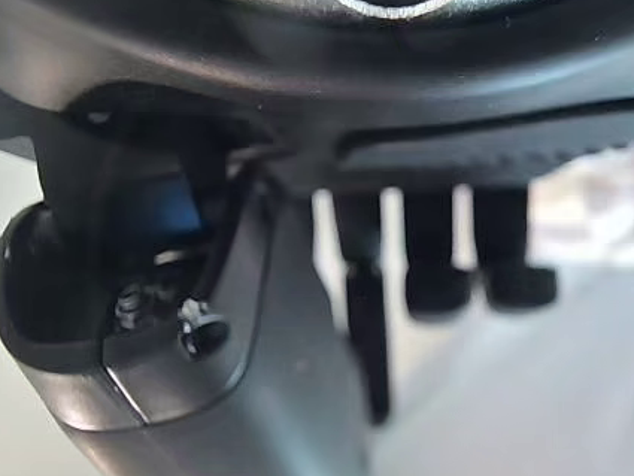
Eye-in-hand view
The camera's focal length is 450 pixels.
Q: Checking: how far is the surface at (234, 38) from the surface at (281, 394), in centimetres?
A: 4.5cm.
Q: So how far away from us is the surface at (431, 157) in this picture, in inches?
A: 2.5in.
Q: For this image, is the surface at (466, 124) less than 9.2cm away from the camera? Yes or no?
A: Yes.
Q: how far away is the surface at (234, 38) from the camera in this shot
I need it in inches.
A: 1.9in.
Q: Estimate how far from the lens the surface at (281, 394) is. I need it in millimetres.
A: 64mm.
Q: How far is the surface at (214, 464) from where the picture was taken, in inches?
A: 2.5in.
